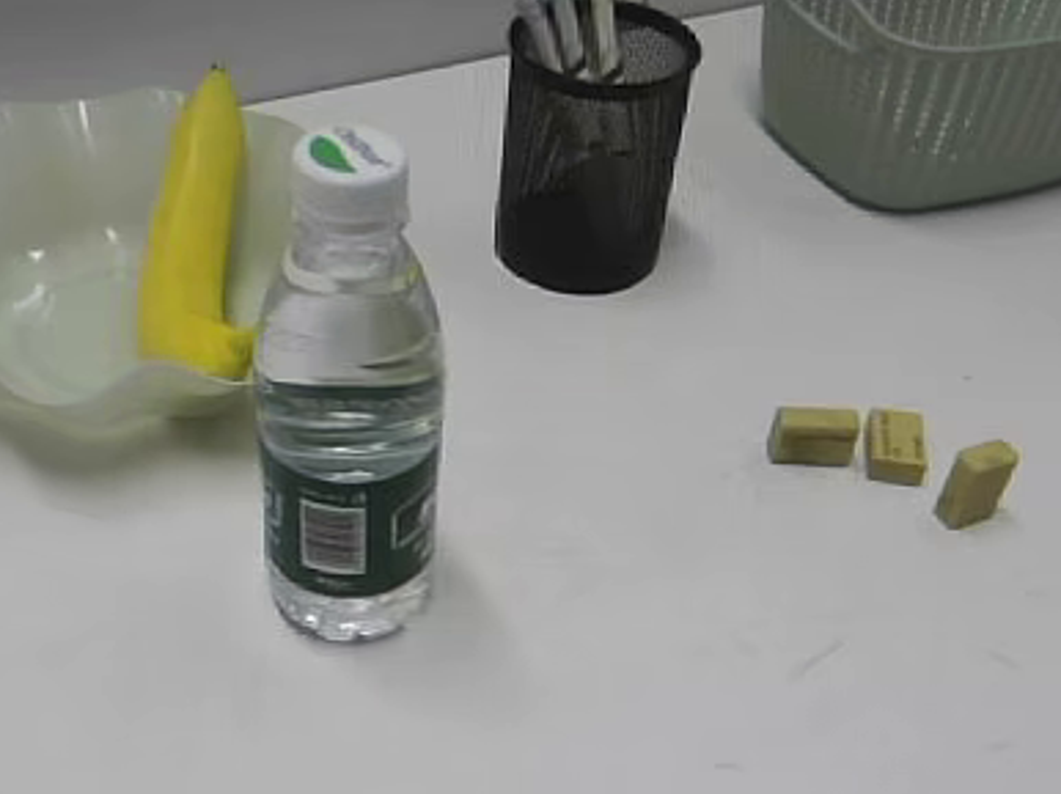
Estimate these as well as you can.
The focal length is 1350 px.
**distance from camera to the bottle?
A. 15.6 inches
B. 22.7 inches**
A.

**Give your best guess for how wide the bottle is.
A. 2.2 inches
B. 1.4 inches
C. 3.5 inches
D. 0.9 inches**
A.

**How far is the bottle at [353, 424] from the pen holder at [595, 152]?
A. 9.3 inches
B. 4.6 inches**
A.

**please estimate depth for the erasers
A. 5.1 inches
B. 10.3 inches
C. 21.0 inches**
C.

